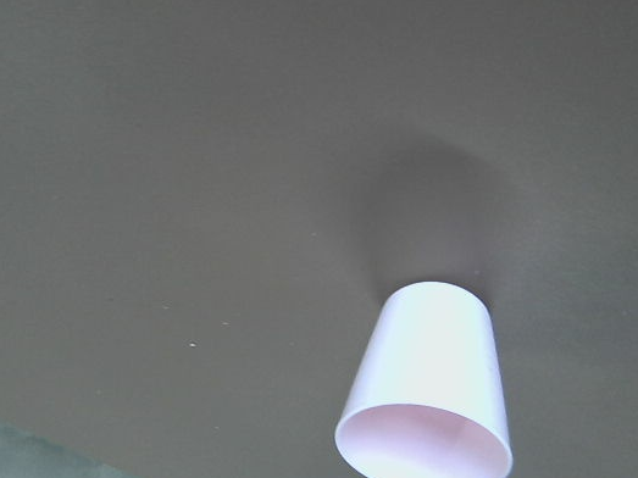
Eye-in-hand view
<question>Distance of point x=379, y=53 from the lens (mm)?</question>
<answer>222 millimetres</answer>
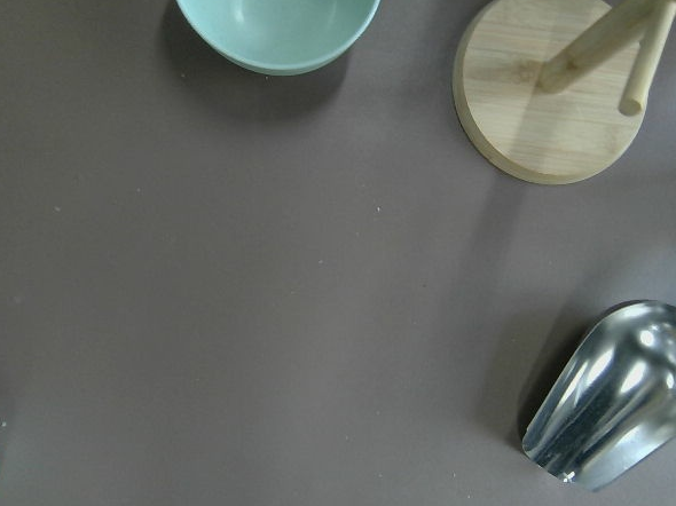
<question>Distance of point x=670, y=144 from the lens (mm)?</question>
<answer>409 millimetres</answer>
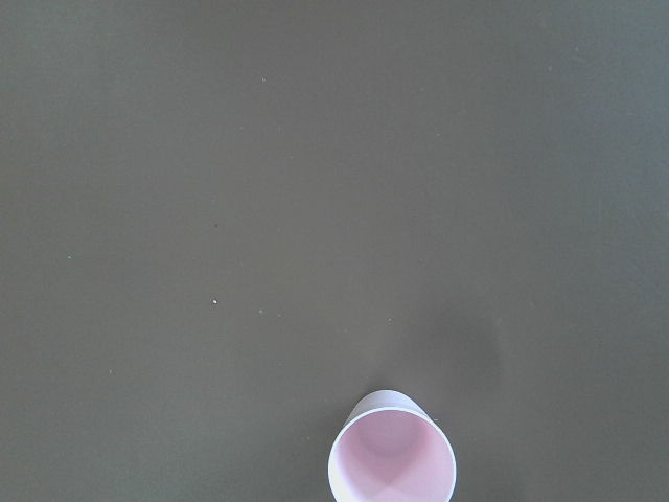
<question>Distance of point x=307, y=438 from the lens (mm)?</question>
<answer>377 millimetres</answer>
